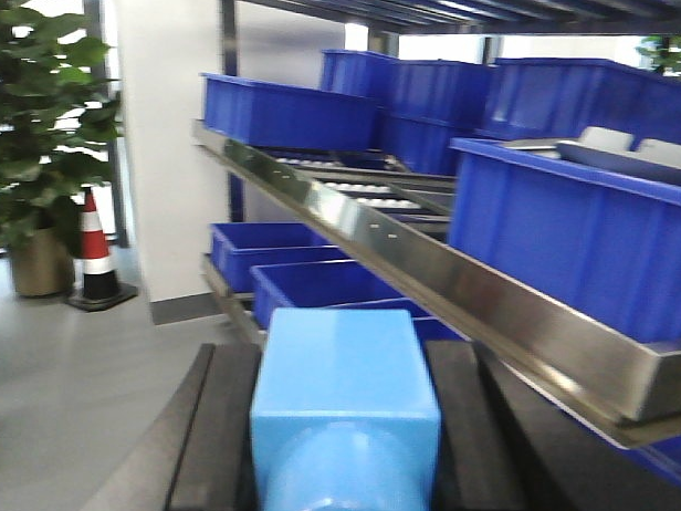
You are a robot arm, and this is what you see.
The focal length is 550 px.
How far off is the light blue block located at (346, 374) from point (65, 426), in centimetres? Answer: approximately 189.0 centimetres
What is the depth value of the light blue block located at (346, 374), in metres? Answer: approximately 0.098 metres
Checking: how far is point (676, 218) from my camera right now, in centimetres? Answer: approximately 52.4 centimetres
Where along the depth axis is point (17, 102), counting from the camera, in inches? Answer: approximately 85.0 inches
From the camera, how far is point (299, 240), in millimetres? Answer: approximately 2131 millimetres
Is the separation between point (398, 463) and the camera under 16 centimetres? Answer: yes
